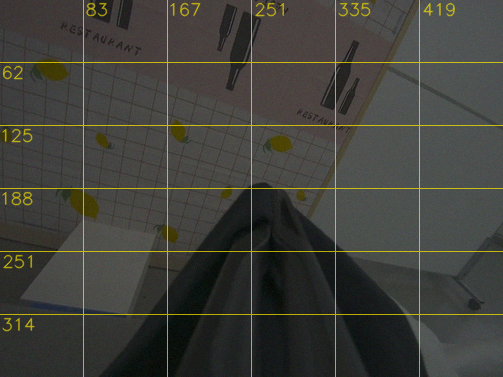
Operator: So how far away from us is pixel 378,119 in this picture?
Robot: 89.6 centimetres
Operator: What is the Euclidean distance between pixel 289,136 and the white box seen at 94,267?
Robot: 60.3 centimetres
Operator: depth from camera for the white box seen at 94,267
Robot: 65.0 centimetres
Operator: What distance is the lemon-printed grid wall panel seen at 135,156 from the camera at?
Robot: 69.5 centimetres
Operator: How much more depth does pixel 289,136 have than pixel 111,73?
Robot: 12.1 centimetres
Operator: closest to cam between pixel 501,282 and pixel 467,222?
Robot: Pixel 467,222
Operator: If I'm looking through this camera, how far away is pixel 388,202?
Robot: 107.7 centimetres
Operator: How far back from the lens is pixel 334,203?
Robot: 104.3 centimetres
